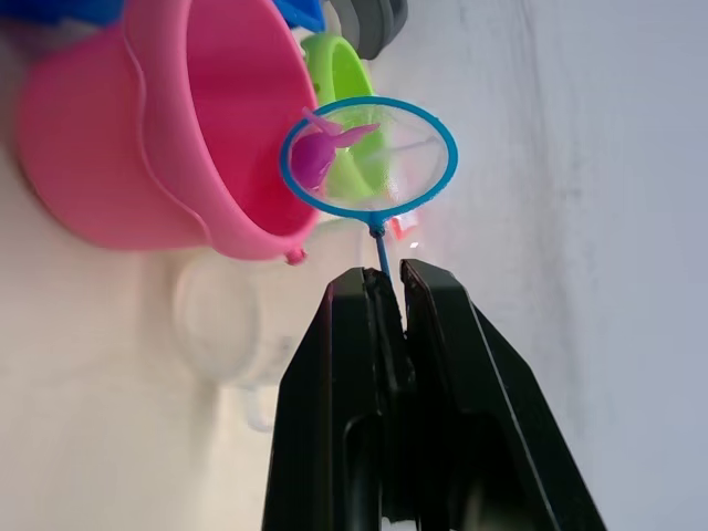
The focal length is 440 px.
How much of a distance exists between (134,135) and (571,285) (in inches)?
24.97

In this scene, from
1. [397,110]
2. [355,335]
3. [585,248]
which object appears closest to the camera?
[355,335]

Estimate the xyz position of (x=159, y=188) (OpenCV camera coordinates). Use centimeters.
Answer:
(-6.5, -2.4, 14.4)

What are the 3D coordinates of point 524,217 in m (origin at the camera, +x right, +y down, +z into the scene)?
(0.255, -0.067, 0.646)

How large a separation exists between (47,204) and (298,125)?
0.10 m

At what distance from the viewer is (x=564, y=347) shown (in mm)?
646

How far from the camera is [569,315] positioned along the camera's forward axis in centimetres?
63.8

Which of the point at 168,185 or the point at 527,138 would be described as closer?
the point at 168,185

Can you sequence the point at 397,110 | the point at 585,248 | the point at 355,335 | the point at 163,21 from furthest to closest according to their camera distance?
1. the point at 585,248
2. the point at 397,110
3. the point at 163,21
4. the point at 355,335

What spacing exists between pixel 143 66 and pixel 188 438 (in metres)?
0.17

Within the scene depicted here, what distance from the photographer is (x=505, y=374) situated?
63 mm

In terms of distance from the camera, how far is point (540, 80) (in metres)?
0.62

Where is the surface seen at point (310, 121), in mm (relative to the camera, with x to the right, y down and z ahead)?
(-18, -59, 180)

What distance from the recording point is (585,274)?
0.62m

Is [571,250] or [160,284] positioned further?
[571,250]

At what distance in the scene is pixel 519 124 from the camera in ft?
2.09

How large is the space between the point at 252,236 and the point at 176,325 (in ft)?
0.29

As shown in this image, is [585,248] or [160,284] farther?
[585,248]

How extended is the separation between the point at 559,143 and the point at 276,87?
1.766ft

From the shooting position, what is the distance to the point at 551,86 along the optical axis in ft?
2.01

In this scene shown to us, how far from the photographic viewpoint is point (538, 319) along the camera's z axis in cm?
65.3

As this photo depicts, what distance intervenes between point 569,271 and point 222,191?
0.61 m

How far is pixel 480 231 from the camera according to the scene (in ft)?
2.17
